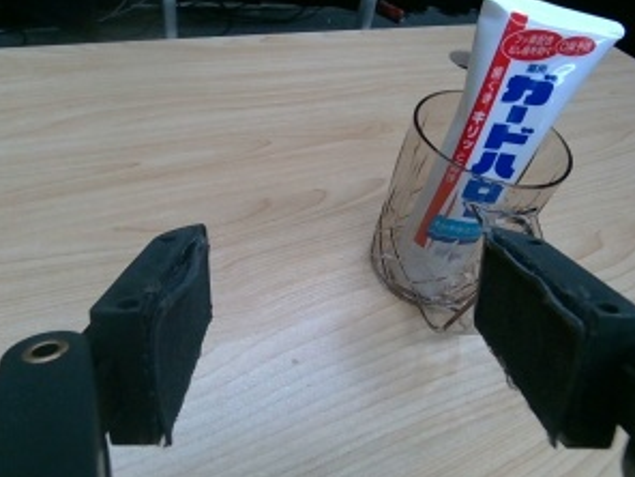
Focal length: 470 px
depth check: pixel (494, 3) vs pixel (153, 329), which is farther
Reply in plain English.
It's pixel (494, 3).

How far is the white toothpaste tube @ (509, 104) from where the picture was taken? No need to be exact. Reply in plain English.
Approximately 0.21 m.

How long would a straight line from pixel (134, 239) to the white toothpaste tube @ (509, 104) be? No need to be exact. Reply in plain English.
Estimated: 0.21 m.

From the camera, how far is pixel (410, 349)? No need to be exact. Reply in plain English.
The depth is 0.26 m.

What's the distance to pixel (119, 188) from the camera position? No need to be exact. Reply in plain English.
The depth is 0.30 m.

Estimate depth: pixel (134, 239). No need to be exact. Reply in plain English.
Around 0.27 m.

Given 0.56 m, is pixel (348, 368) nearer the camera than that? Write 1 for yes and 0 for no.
1

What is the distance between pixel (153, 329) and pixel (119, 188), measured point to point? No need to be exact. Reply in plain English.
Estimated: 0.26 m.

